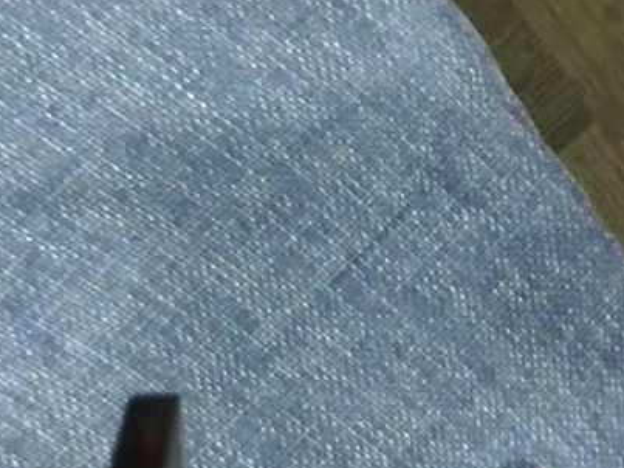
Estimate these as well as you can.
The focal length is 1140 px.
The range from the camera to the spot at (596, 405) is 52.4 cm.
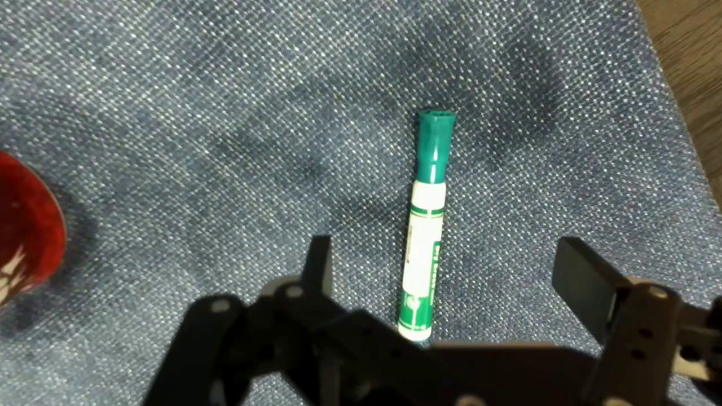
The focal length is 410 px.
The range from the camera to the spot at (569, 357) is 9.3 cm.
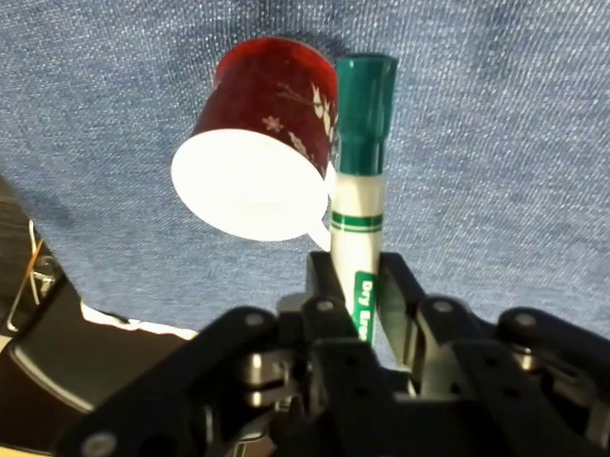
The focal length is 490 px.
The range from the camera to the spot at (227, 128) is 25.4 cm.
